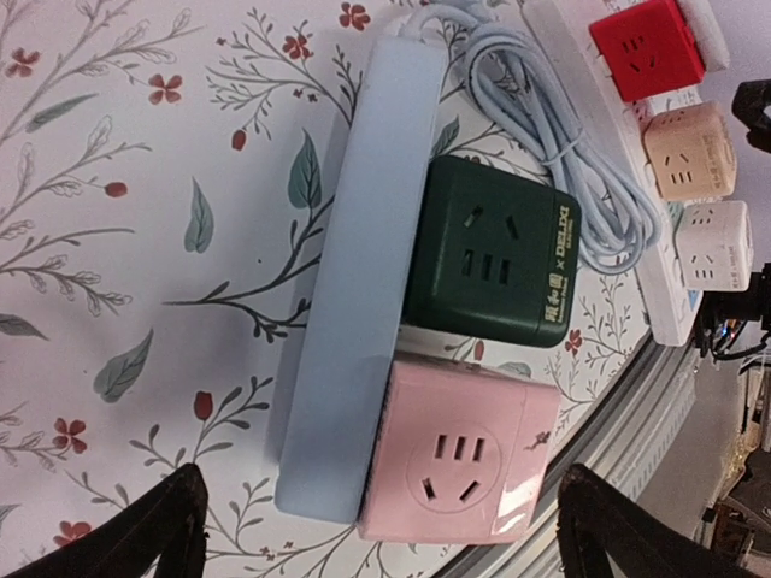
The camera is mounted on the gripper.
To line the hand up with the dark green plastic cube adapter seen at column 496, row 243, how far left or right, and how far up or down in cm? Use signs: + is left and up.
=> -4, 5
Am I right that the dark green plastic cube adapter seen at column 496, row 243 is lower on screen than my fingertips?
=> no
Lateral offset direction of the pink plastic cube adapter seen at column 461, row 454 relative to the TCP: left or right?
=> right
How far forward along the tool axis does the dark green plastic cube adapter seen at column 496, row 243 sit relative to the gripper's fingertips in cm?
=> 6
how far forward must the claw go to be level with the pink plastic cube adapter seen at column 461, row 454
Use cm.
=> 2
